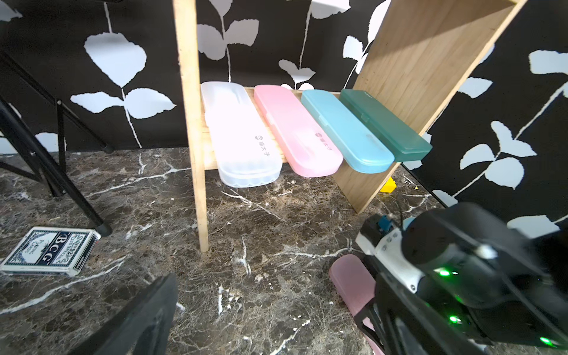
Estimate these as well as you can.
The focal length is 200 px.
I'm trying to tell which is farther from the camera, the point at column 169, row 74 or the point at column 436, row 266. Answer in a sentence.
From the camera's viewpoint, the farther of the point at column 169, row 74 and the point at column 436, row 266 is the point at column 169, row 74.
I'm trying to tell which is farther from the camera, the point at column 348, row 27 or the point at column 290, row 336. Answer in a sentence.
From the camera's viewpoint, the farther of the point at column 348, row 27 and the point at column 290, row 336 is the point at column 348, row 27.
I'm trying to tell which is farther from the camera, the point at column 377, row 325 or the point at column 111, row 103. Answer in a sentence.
From the camera's viewpoint, the farther of the point at column 377, row 325 and the point at column 111, row 103 is the point at column 111, row 103.
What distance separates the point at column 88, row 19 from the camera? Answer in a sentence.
In this image, the depth of the point at column 88, row 19 is roughly 35.9cm.
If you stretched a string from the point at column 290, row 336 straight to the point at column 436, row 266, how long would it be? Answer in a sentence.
The point at column 290, row 336 and the point at column 436, row 266 sit about 25.4cm from each other.
